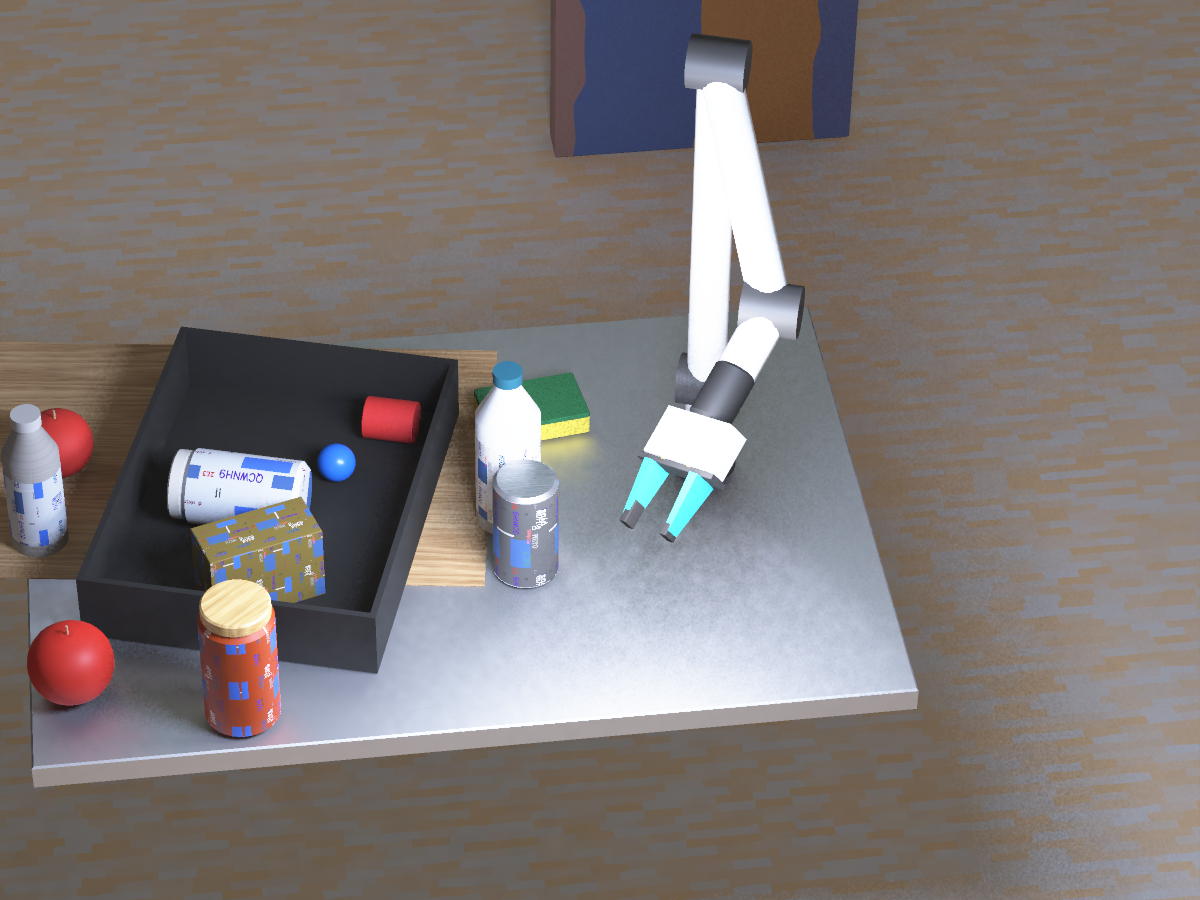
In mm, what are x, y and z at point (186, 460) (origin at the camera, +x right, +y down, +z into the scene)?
(-420, 11, 3657)

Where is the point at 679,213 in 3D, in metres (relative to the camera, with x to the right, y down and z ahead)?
(0.114, -0.339, 5.152)

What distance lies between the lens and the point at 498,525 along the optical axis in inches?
141.32

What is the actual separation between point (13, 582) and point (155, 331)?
522 millimetres

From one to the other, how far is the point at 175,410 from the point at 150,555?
8.58 inches

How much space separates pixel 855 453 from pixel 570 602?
1.210 meters

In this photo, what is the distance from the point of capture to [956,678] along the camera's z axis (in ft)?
14.579

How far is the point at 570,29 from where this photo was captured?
16.733 feet

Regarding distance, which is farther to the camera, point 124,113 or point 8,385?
point 124,113

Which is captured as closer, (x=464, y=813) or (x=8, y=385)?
(x=8, y=385)

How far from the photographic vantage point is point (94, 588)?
3527 mm

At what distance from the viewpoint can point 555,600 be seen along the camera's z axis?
362.0 cm

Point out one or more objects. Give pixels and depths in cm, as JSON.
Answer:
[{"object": "bottle", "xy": [503, 433], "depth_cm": 359.9}, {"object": "cylinder", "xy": [391, 419], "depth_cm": 376.4}]

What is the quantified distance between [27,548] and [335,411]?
1.235 ft

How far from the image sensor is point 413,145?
17.282 feet

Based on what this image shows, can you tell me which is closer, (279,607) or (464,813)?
(279,607)

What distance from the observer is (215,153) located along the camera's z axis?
5247mm

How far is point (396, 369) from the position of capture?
3.800 metres
